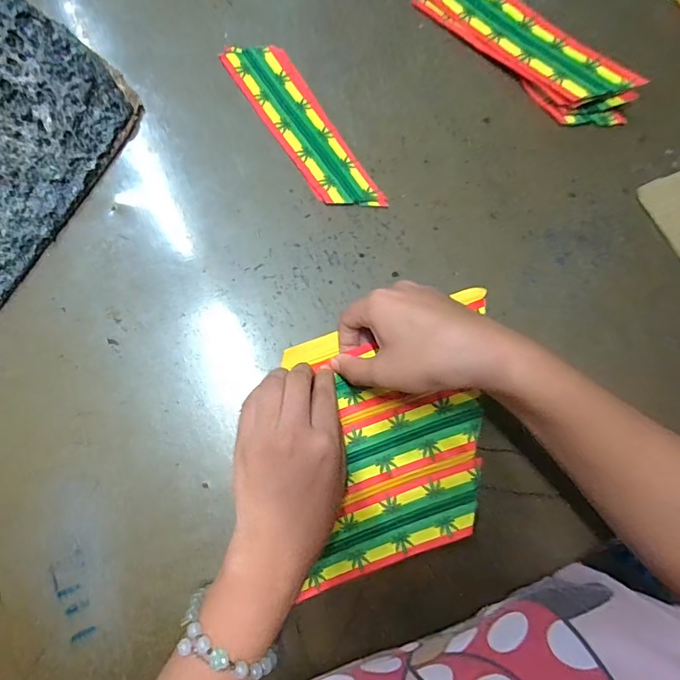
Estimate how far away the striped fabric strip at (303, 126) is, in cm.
38.1
